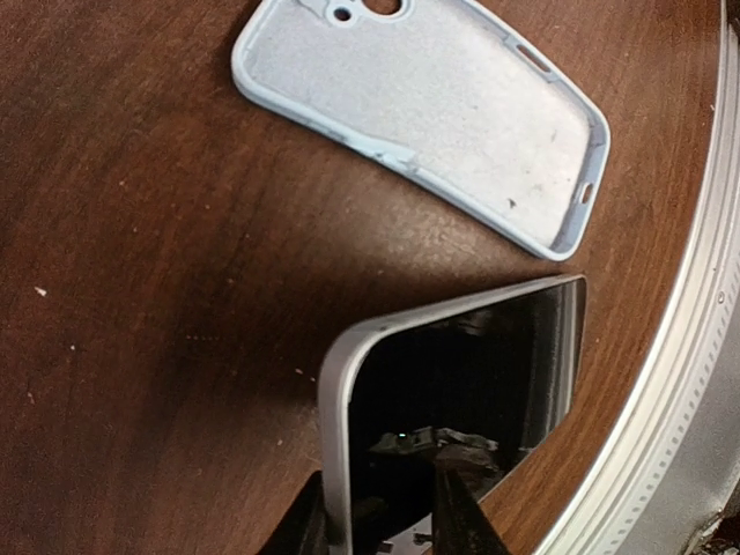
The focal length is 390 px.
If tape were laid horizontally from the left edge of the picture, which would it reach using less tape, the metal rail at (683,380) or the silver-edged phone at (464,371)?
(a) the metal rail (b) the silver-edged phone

b

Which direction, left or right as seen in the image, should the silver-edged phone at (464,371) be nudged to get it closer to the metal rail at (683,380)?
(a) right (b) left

a

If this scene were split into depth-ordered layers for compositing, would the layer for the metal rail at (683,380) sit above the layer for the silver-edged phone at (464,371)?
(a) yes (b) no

b

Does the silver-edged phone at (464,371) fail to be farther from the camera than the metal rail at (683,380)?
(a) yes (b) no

a

